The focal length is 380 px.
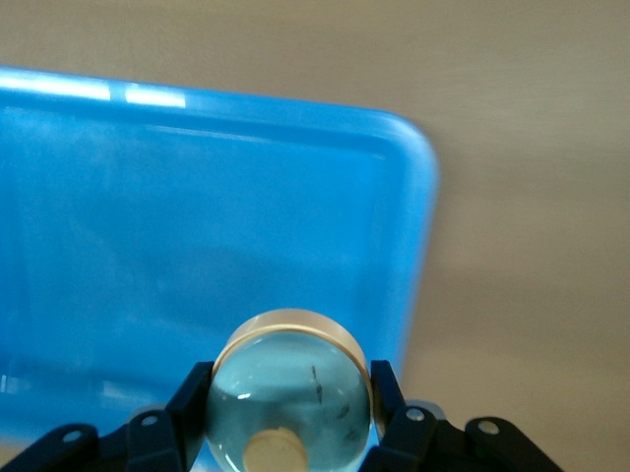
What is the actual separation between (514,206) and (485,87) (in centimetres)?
7.6

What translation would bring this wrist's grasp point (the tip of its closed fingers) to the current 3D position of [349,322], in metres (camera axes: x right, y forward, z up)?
(0.034, 0.102, 0.001)

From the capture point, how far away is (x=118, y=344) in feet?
0.942

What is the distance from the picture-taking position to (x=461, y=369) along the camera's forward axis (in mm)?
274

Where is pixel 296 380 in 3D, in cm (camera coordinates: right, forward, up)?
(-0.7, 12.2, -4.6)

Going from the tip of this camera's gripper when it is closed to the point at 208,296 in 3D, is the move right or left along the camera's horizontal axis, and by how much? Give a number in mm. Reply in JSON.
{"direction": "left", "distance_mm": 67}

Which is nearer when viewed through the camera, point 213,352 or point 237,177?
point 237,177

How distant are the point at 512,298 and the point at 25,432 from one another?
369mm

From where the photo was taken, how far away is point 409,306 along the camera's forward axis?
0.263 metres

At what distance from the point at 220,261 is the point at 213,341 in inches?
2.53

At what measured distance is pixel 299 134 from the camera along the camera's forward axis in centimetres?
21.8

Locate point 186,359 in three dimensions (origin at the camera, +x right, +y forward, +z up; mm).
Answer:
(-99, 287, -92)

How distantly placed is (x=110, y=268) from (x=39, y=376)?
0.391ft

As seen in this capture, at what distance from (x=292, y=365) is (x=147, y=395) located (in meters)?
0.228

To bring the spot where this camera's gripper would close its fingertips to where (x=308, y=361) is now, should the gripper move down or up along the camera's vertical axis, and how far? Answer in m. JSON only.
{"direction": "up", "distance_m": 0.019}

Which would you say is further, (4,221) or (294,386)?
(4,221)

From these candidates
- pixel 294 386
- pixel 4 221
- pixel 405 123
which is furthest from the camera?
pixel 4 221

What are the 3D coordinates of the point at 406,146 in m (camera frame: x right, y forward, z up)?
(0.047, 0.203, 0.049)

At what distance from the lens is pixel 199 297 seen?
0.271 m

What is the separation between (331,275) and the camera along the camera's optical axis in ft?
0.845

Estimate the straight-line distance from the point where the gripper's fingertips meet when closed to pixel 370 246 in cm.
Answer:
11.1

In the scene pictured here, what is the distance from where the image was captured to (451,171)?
236mm

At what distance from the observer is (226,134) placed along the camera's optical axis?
0.237 m

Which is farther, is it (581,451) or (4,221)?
(581,451)

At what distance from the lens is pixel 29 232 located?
0.265 metres

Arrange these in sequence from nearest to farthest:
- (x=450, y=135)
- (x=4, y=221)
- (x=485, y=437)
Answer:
1. (x=485, y=437)
2. (x=450, y=135)
3. (x=4, y=221)

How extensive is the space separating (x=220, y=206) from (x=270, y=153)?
0.048 m
